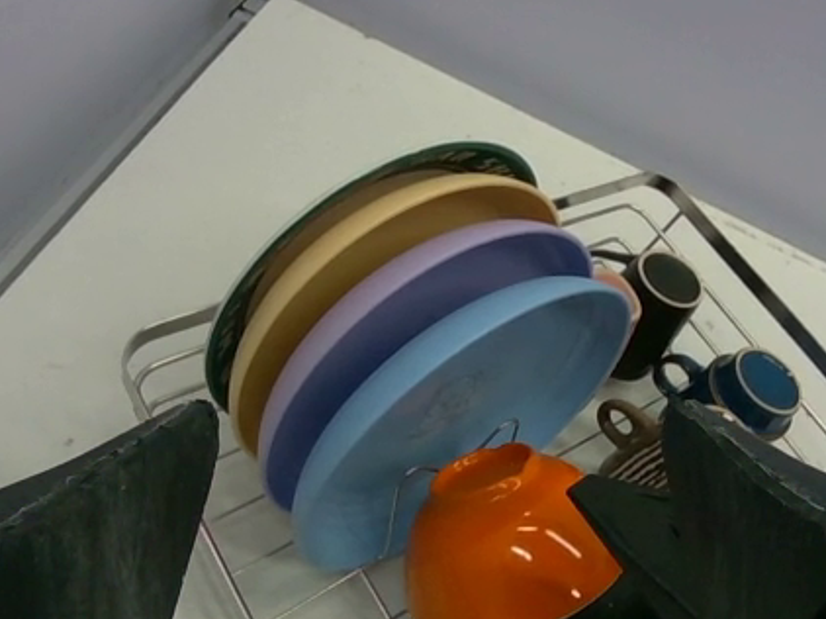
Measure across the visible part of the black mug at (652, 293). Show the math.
True span: about 7.4 cm
Edge pixels: (647, 253), (661, 358)
Apparent span = sqrt((661 - 647)^2 + (358 - 253)^2) = 106 px
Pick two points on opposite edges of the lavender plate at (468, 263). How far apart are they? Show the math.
True span: about 15.5 cm
Edge pixels: (259, 445), (545, 224)
Apparent span = sqrt((545 - 259)^2 + (445 - 224)^2) = 361 px
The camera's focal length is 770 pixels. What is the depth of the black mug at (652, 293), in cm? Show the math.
Depth = focal length * true span / apparent span = 770 * 7.4 / 106 = 53.8 cm
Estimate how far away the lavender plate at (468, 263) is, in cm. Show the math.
Depth = focal length * true span / apparent span = 770 * 15.5 / 361 = 33.1 cm
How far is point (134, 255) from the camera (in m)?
0.49
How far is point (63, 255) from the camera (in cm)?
47.2
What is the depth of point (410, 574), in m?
0.37
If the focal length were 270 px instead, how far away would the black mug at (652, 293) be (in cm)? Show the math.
Depth = focal length * true span / apparent span = 270 * 7.4 / 106 = 18.8 cm
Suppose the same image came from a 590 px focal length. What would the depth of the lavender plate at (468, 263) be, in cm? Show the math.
Depth = focal length * true span / apparent span = 590 * 15.5 / 361 = 25.3 cm
